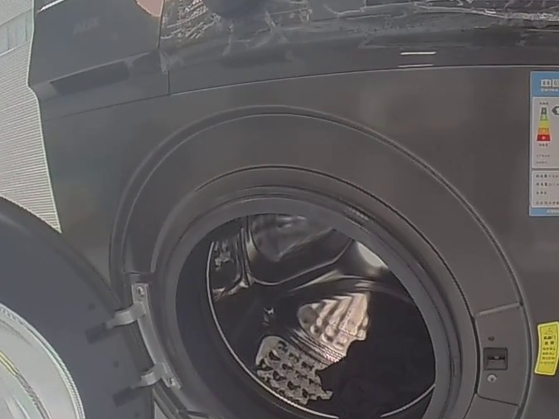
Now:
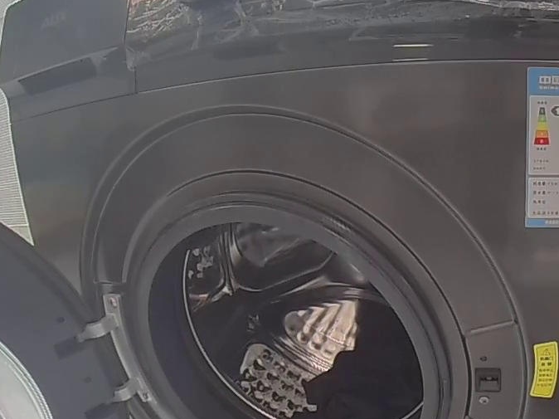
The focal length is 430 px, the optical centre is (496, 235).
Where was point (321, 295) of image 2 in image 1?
[334, 288]
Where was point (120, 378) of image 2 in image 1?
[146, 364]
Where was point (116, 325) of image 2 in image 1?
[143, 313]
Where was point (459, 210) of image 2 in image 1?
[469, 200]
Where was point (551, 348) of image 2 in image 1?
[553, 327]
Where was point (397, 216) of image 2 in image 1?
[413, 206]
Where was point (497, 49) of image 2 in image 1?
[503, 55]
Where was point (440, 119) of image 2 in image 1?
[452, 119]
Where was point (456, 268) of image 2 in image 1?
[466, 254]
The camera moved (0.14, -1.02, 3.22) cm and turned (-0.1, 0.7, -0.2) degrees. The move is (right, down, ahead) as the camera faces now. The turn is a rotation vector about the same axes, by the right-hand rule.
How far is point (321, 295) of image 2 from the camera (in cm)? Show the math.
Match in image 1: (334, 288)
Lens distortion: too large to triangulate
Depth ≈ 54.1 cm
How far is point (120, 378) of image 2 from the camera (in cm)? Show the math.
Match in image 1: (146, 364)
Lens distortion: too large to triangulate
Depth ≈ 35.7 cm
